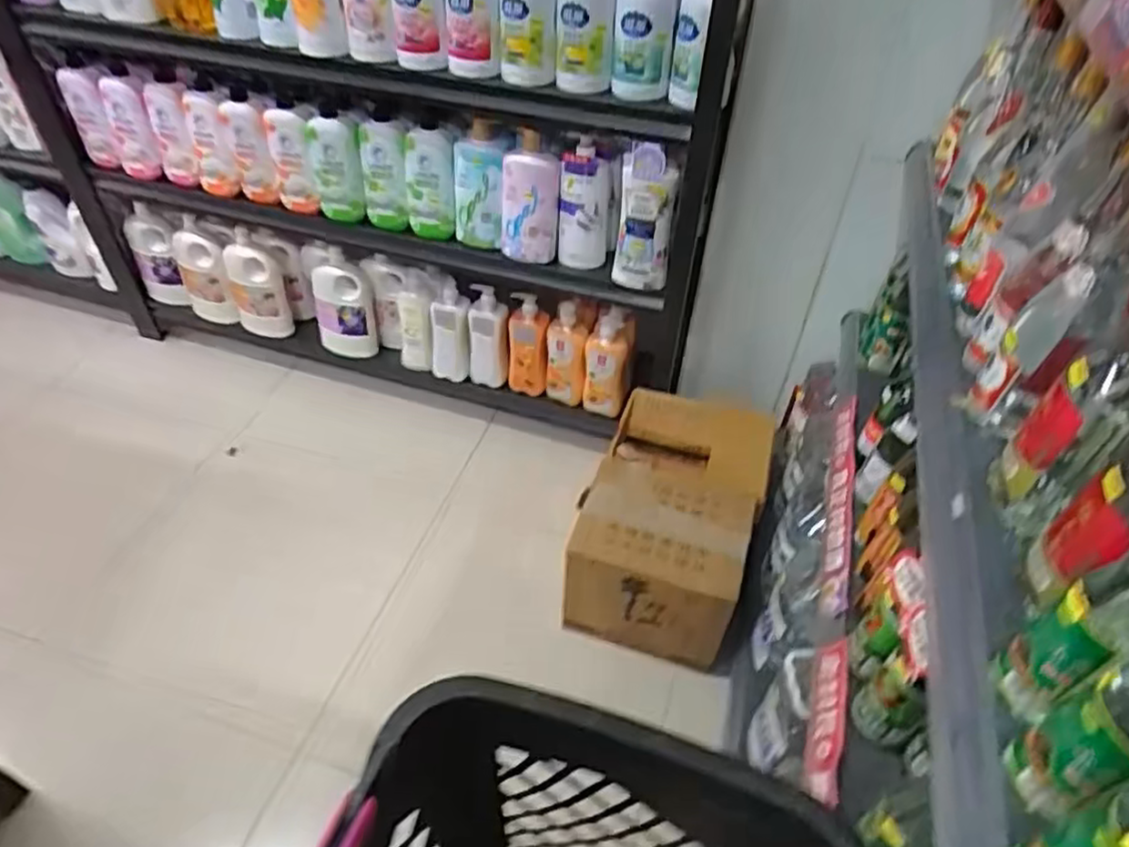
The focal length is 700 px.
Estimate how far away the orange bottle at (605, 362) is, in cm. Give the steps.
Edge pixels: (613, 306), (605, 417)
Actual size ≈ 23.6 cm
Size in the image = √((613 - 605)² + (417 - 306)²) = 111 px
Distance from the camera = focal length · actual size / size in the image = 700 · 23.6 / 111 = 148.8 cm
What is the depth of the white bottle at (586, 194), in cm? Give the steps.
Edge pixels: (586, 135), (581, 270)
Actual size ≈ 25.0 cm
Size in the image = √((586 - 581)² + (270 - 135)²) = 135 px
Distance from the camera = focal length · actual size / size in the image = 700 · 25.0 / 135 = 129.6 cm
